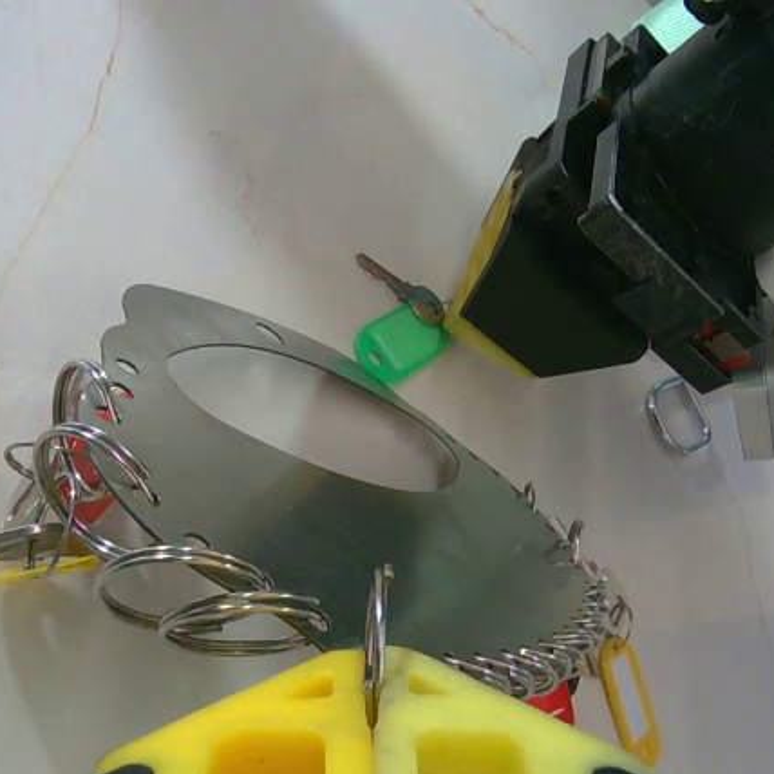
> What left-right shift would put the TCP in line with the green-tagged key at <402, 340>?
Right by 1.1 centimeters.
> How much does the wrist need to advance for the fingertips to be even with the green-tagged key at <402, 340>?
Approximately 16.5 centimeters.
